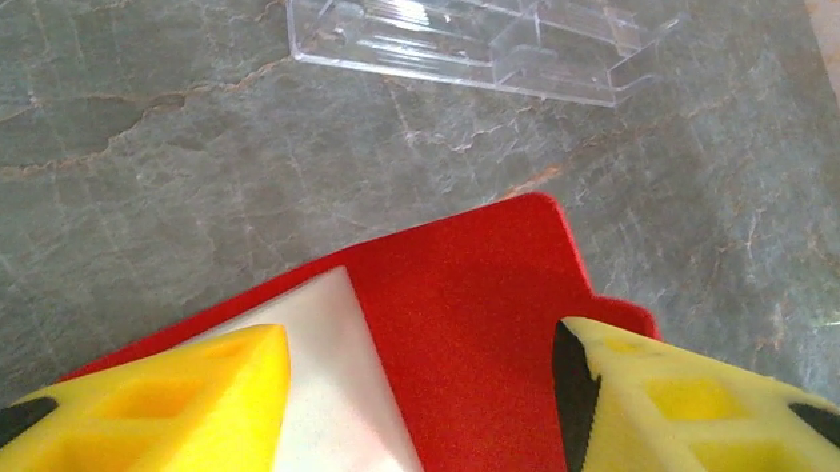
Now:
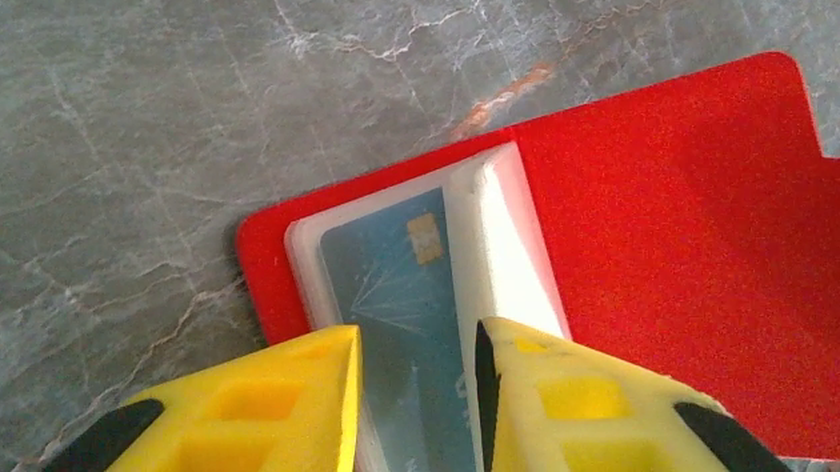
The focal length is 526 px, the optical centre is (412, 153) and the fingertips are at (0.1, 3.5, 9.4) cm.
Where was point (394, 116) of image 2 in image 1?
[461, 188]
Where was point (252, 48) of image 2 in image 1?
[385, 137]
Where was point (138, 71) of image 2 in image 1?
[327, 144]
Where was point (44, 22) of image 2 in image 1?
[286, 111]
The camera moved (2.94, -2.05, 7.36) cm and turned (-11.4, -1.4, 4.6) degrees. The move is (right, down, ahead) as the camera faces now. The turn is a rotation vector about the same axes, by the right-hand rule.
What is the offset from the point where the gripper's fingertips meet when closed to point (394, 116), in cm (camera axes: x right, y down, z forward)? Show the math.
In image 1: (461, 188)
Lens distortion: small
With the camera's turn undone = (461, 188) rotated by (11.4, 1.4, -4.6) degrees = (473, 78)
Shift in x = 473 - 394 = 79 px
Pixels from centre = 473 - 412 = 61 px
Depth = (focal length * move right - pixels from centre * move ahead) / shift = (526 * 2.94 - 61 * 7.36) / 79 = (1546.44 - 448.96) / 79 = 1097.48 / 79 = 13.9 cm
Right of the camera = (x - centre x) * depth / focal length = (394 - 412) * 13.9 / 526 = -0.5 cm
Down from the camera = (y - centre y) * depth / focal length = (116 - 153) * 13.9 / 526 = -1.0 cm
From the fingertips = (right, down, depth) - fingertips = (-0.5, -1.0, 13.9) - (0.1, 3.5, 9.4) = (-0.6, -4.5, 4.5) cm
Between the fingers? no
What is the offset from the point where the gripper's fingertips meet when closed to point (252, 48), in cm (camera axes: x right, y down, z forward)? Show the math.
In image 1: (385, 137)
Lens distortion: small
With the camera's turn undone = (385, 137) rotated by (11.4, 1.4, -4.6) degrees = (392, 32)
Shift in x = 392 - 252 = 140 px
Pixels from centre = 392 - 412 = -20 px
Depth = (focal length * move right - pixels from centre * move ahead) / shift = (526 * 2.94 - (-20) * 7.36) / 140 = (1546.44 - (-147.2)) / 140 = 1693.64 / 140 = 12.1 cm
Right of the camera = (x - centre x) * depth / focal length = (252 - 412) * 12.1 / 526 = -3.7 cm
Down from the camera = (y - centre y) * depth / focal length = (48 - 153) * 12.1 / 526 = -2.4 cm
From the fingertips = (right, down, depth) - fingertips = (-3.7, -2.4, 12.1) - (0.1, 3.5, 9.4) = (-3.8, -5.9, 2.7) cm
Between the fingers? no
